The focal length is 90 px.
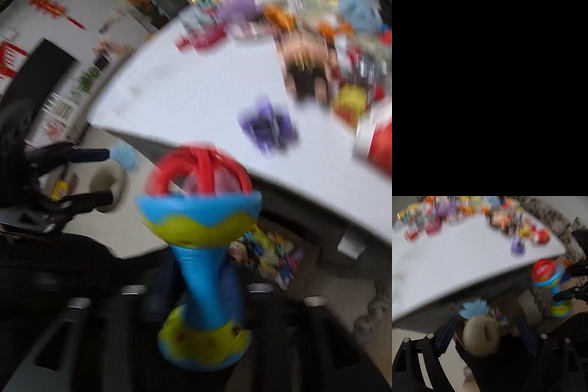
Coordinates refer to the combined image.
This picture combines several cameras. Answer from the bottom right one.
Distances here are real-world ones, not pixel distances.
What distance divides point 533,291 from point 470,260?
966mm

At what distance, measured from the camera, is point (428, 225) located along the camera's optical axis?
0.152 metres

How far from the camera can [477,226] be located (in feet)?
0.655

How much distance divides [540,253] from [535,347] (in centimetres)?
22.9

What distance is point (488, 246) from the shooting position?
0.175 metres

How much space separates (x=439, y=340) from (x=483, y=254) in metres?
0.157

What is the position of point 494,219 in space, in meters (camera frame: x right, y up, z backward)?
(0.014, 0.191, -0.179)

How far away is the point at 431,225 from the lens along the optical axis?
156 mm

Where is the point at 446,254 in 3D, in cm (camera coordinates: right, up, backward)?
(-8.5, 7.8, -15.3)

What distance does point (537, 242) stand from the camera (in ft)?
0.688

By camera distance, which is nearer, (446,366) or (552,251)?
(552,251)

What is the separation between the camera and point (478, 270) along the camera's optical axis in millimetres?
151

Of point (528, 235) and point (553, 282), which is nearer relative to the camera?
point (553, 282)

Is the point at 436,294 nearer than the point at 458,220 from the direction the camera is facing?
Yes

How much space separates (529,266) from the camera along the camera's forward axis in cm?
19.4

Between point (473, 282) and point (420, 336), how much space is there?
936mm

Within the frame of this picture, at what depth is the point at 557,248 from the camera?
0.816 feet
